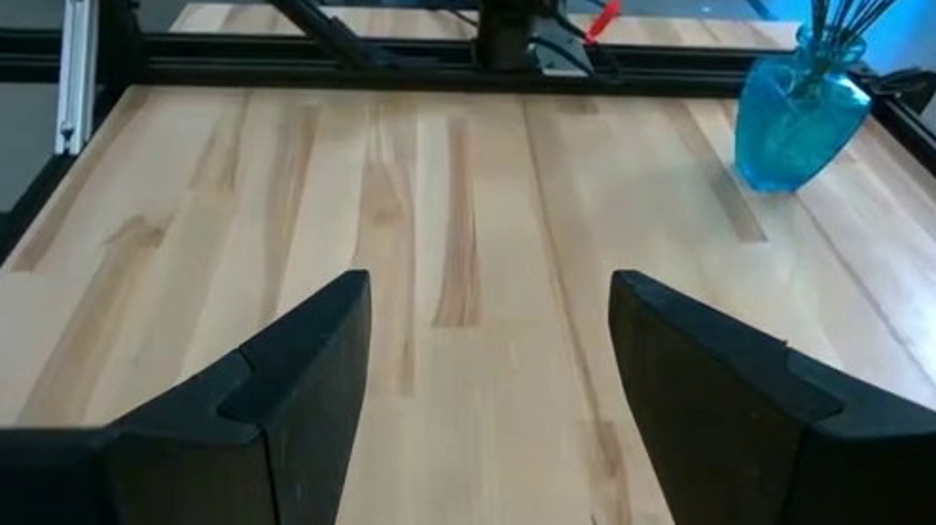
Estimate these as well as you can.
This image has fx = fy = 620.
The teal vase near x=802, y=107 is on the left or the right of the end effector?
right
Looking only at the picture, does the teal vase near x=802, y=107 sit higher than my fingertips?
yes
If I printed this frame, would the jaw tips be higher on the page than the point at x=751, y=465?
yes
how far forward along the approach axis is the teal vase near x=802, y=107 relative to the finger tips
approx. 0.347 meters
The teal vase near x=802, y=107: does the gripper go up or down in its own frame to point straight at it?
down
